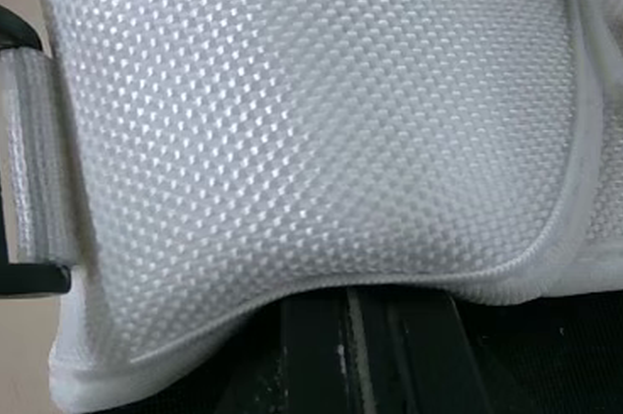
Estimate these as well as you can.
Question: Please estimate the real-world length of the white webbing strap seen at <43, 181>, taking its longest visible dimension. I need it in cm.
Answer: 2.5 centimeters

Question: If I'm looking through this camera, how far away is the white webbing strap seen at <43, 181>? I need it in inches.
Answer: 2.9 inches

